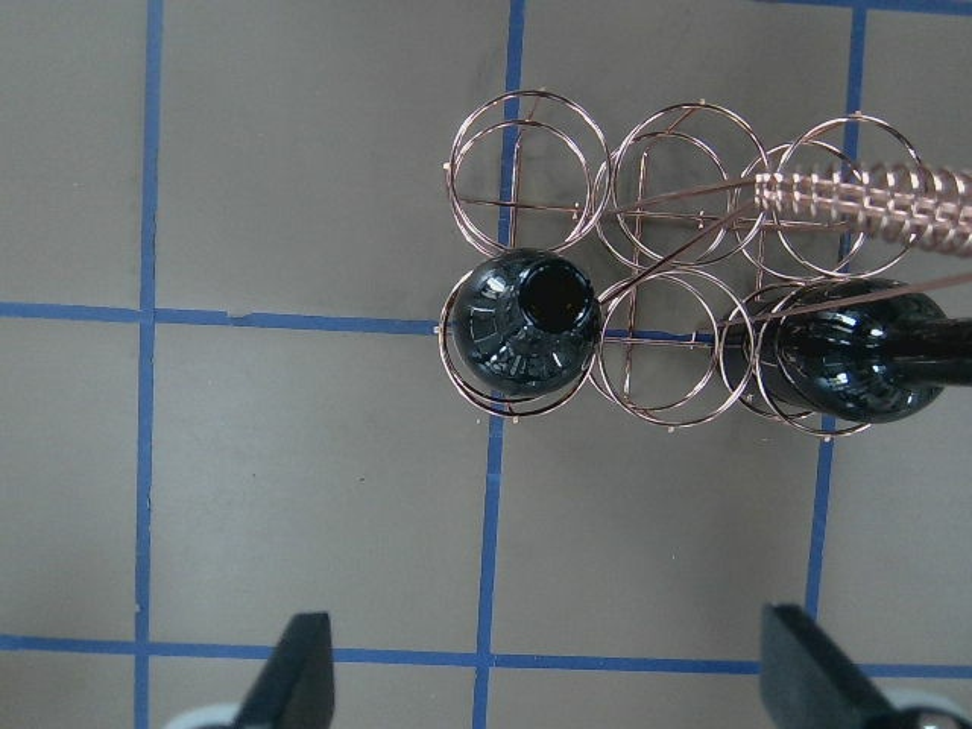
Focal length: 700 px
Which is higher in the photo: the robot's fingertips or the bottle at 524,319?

the bottle at 524,319

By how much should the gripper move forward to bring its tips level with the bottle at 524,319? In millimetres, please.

84 millimetres

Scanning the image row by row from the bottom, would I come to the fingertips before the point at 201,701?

no

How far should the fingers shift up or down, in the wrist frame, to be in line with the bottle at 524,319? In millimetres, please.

66 millimetres up

